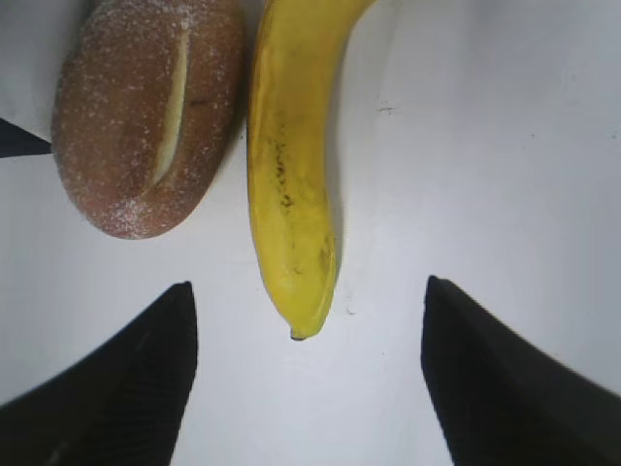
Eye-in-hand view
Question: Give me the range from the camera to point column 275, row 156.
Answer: 19.0 cm

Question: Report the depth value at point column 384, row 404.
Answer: 25.0 cm

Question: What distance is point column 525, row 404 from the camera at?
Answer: 7.0 cm

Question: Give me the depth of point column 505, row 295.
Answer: 22.7 cm

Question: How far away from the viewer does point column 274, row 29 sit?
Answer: 18.1 cm

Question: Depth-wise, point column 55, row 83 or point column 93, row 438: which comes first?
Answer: point column 93, row 438

